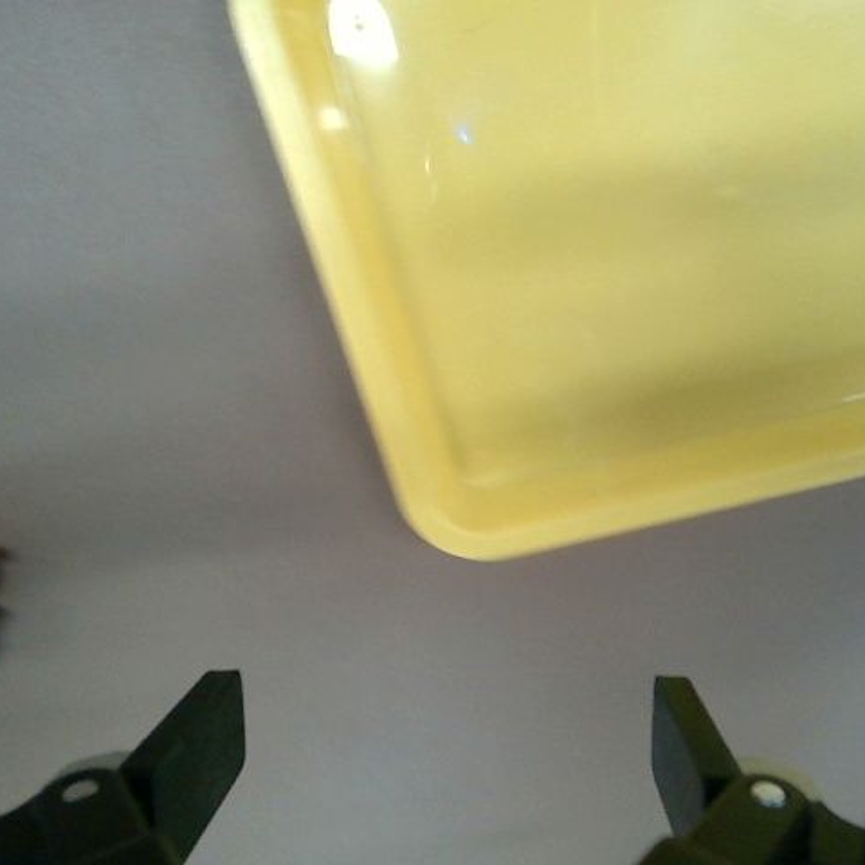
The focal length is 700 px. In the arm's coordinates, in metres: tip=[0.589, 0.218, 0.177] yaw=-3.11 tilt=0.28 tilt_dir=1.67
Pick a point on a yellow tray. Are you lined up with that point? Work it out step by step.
Yellow tray: pixel (665, 260)
Going straight down, the gripper lands at: (464, 420)
Error right in the image: about 0.088 m
Error up in the image: about 0.072 m
Image right, in the arm's axes = (cos(yaw), sin(yaw)) = (cos(-3.11), sin(-3.11)) = (-1.000, -0.032)
Image up, in the arm's axes = (-sin(yaw), cos(yaw)) = (0.032, -1.000)
Move = error right * image right + error up * image up = 0.088 * (-1.000, -0.032) + 0.072 * (0.032, -1.000) = (-0.086, -0.075) m
Target = tip + move = (0.589, 0.218) + (-0.086, -0.075) = (0.503, 0.143) m
Distance to move = sqrt((-0.086)^2 + (-0.075)^2) = 0.114 m
Lined up (within 0.02 m)? 0.114 >= 0.02, so no
